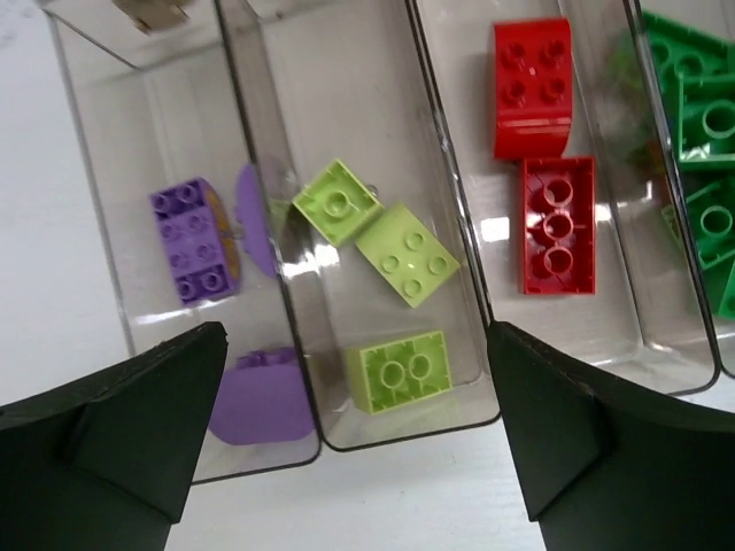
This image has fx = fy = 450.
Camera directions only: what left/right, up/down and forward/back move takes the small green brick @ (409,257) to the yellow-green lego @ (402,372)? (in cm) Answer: left: 0; down: 6; back: 0
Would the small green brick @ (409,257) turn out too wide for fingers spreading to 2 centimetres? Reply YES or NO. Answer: YES
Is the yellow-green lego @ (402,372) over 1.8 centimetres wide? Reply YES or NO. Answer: YES
